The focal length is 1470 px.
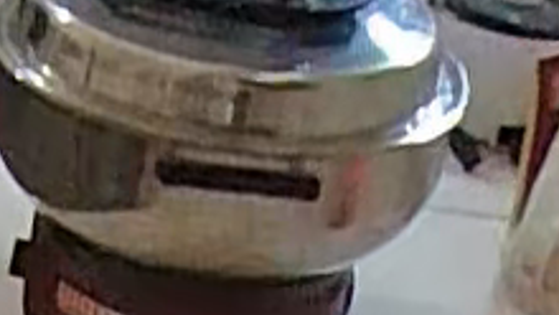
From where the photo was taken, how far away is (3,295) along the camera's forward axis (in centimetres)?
110.7

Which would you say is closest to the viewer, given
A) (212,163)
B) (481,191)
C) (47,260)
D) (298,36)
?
(212,163)

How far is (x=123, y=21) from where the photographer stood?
926 millimetres

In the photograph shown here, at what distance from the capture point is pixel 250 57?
0.909 metres

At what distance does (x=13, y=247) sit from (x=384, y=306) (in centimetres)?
33.4

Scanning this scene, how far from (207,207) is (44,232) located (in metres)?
0.185

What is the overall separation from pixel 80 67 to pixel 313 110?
0.151 meters

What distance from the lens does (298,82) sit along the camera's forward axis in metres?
0.897

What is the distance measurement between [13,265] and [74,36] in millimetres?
256

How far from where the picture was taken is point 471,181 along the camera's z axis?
4.639ft

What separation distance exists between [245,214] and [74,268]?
0.198 metres

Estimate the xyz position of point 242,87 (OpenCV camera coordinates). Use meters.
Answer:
(-0.022, -0.042, 0.896)

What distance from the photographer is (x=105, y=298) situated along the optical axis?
3.436 ft

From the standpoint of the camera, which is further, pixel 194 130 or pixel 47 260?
pixel 47 260

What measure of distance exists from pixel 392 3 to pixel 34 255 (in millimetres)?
322

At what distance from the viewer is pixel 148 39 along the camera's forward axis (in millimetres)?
899

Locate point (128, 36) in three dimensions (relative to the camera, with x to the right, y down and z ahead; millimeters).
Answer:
(-95, -76, 925)

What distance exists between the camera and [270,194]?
0.886 m

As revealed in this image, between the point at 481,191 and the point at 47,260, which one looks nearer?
the point at 47,260

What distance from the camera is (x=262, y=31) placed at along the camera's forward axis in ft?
2.957

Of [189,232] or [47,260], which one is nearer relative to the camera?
[189,232]

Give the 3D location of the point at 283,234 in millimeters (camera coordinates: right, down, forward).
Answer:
(2, 50, 941)

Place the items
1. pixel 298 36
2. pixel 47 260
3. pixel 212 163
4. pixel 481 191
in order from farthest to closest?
pixel 481 191 → pixel 47 260 → pixel 298 36 → pixel 212 163
